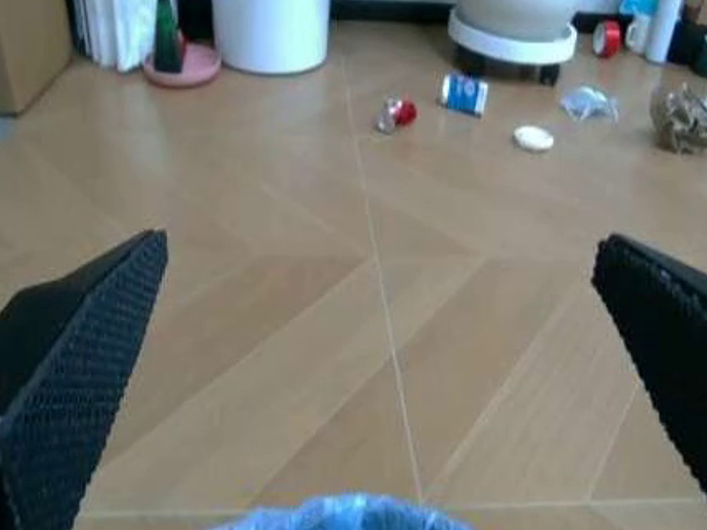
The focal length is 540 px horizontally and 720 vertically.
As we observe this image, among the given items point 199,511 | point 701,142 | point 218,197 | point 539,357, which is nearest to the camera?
point 199,511

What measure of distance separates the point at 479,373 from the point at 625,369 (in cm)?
22.1

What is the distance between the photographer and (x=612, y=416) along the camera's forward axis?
743 millimetres

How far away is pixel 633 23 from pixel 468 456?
1780 millimetres

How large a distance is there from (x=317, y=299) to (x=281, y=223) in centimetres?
19.3

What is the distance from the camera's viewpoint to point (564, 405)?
2.454 ft

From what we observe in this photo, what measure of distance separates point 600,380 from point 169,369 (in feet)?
1.999

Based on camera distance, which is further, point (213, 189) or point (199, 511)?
point (213, 189)

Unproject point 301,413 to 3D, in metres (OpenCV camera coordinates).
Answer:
(-0.068, 0.144, 0.700)

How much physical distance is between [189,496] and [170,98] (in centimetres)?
97.4

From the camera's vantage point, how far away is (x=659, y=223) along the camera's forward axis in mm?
1116

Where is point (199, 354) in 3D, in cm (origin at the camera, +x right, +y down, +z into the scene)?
(-21.8, 9.4, 75.6)

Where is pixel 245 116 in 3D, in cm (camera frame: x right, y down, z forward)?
(-27.1, -27.8, 133.3)

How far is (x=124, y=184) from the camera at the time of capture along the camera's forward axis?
105.9 centimetres

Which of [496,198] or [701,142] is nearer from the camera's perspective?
[496,198]

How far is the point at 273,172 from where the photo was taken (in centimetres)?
114.2

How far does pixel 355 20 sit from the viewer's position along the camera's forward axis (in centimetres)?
200.3

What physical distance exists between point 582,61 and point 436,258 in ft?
3.927

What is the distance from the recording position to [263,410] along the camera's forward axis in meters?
0.700

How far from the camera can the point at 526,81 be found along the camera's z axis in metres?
1.656

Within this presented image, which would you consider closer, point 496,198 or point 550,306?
point 550,306

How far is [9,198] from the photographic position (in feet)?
3.267

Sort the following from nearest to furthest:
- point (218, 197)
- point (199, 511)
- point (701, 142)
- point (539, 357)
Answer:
point (199, 511)
point (539, 357)
point (218, 197)
point (701, 142)
